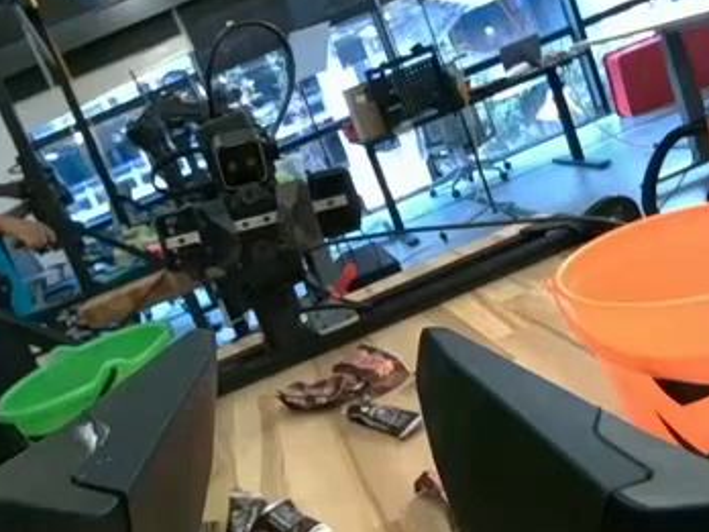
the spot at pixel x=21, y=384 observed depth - 58.8 centimetres
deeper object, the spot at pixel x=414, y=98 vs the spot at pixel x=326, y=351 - the spot at pixel x=414, y=98
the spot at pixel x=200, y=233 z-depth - 58.7 centimetres
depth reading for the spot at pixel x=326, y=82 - 435.9 centimetres
